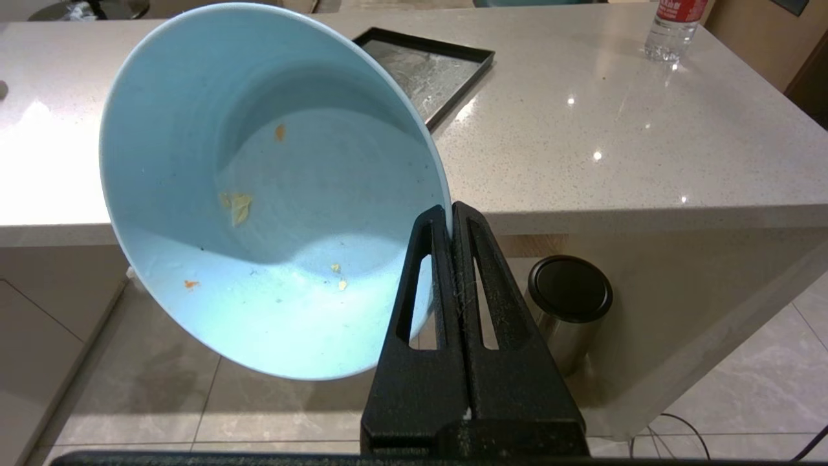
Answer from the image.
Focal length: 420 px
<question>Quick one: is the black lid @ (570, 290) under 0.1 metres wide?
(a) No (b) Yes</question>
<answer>a</answer>
